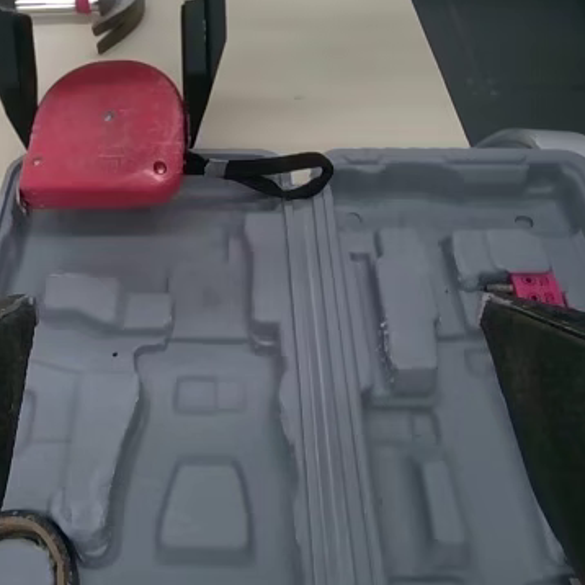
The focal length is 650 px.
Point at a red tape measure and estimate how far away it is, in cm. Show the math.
Location: (102, 141)
Opposite edges: (31, 134), (185, 134)
Span in pixels = 185 - 31 = 154 px
Actual span ≈ 5.6 cm
Distance from the camera = focal length * actual span / span in pixels = 650 * 5.6 / 154 = 23.6 cm
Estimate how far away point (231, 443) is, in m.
0.209
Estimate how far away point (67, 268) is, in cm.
25.2
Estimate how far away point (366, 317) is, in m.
0.229
